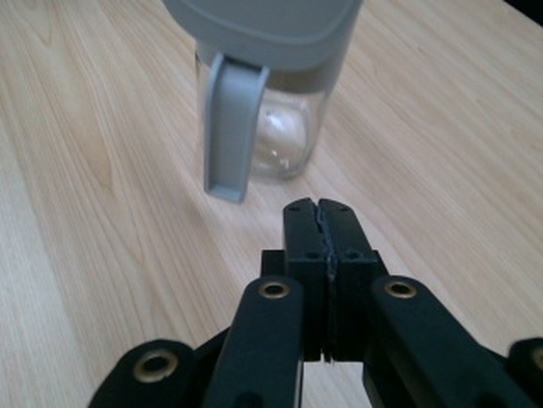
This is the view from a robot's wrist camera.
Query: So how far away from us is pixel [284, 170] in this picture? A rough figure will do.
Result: 23 centimetres
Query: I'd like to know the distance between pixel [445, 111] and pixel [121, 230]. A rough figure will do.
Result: 26 centimetres
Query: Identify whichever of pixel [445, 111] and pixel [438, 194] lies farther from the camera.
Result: Pixel [445, 111]
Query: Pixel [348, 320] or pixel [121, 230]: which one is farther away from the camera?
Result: Pixel [121, 230]
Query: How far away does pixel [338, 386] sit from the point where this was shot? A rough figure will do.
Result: 17 centimetres
